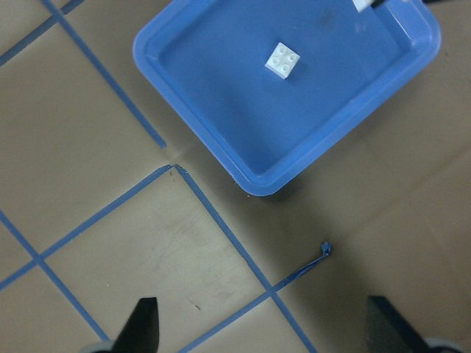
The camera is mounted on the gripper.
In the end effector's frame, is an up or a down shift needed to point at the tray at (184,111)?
up
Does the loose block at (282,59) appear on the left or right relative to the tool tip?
right
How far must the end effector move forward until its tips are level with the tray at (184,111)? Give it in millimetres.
283 millimetres
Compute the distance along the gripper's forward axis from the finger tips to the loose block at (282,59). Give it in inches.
12.2 inches
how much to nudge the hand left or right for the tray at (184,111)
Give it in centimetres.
left by 8.0 centimetres
